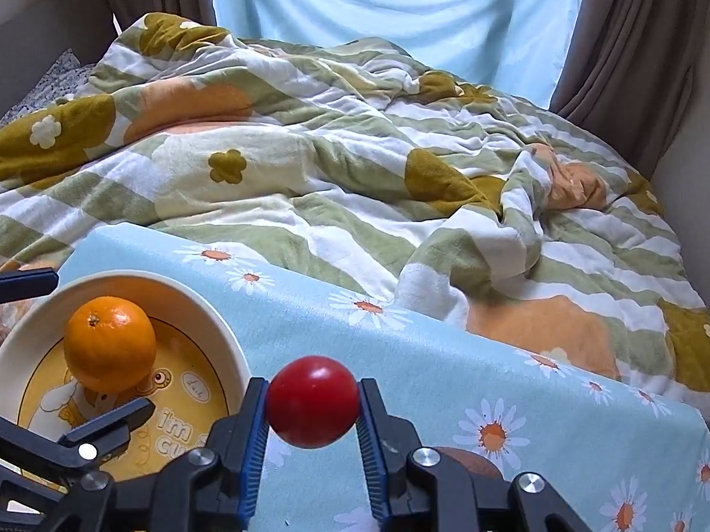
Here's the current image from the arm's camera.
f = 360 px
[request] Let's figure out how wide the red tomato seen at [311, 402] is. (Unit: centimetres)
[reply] I'd say 3.0 centimetres.
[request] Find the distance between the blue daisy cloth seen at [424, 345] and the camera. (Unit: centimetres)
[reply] About 22.6 centimetres.
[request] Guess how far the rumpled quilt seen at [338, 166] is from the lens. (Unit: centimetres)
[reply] The rumpled quilt seen at [338, 166] sits about 56.3 centimetres away.
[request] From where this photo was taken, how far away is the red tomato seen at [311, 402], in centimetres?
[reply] It's 10.3 centimetres away.
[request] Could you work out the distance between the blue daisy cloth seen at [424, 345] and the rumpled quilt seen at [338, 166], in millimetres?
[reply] Close to 422 millimetres.
